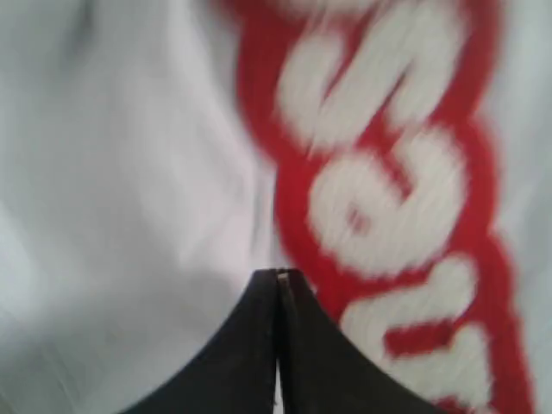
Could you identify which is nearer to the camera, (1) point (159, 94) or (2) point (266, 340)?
(2) point (266, 340)

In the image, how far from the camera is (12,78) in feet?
0.500

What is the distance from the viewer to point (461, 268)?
0.458ft

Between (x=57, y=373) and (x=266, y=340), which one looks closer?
(x=266, y=340)

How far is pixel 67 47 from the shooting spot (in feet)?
0.486

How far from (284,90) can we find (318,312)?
0.253 ft

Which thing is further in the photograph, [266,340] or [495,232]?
[495,232]

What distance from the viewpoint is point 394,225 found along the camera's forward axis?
0.141 m

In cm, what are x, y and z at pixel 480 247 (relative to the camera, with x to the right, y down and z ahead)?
(6.6, 1.9, 13.8)

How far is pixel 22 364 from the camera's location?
17.2 centimetres

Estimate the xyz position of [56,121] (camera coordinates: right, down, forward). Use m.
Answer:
(-0.078, -0.024, 0.154)

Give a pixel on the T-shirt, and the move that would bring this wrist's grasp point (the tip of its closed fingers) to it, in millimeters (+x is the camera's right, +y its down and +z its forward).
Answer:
(130,172), offset (-53, -37, 33)

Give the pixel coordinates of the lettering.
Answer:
(379, 191)

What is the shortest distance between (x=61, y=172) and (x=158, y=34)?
0.061 metres

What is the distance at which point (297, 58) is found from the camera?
5.44 inches

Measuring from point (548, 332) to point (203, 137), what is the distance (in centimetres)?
13.1

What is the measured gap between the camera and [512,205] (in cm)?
13.5

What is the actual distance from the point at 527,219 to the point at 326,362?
0.096 meters

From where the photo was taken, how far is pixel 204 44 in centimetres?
14.2
